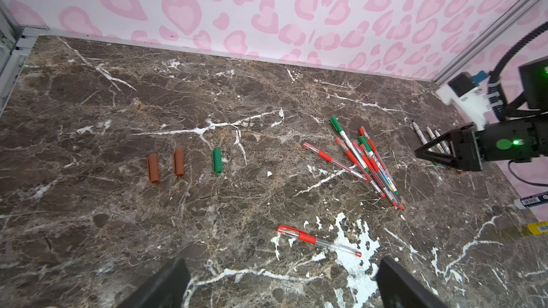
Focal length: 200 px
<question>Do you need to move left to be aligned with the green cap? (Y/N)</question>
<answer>Y</answer>
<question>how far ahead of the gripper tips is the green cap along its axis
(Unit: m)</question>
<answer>Measured along the approach axis, the fingertips are short of the green cap by 0.234 m.</answer>
